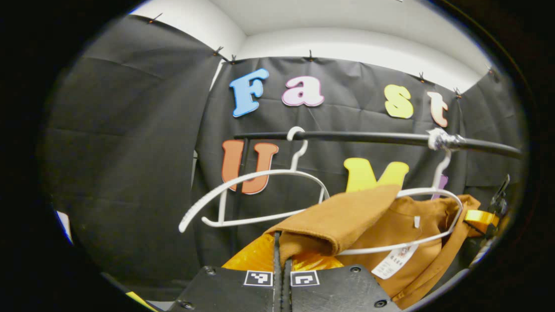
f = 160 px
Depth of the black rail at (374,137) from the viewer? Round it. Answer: 7 inches.
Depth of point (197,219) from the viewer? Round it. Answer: 30 inches.
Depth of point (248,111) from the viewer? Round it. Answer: 32 inches.
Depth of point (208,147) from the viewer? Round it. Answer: 32 inches.
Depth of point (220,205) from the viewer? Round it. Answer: 7 inches.
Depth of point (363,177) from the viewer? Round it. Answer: 25 inches.
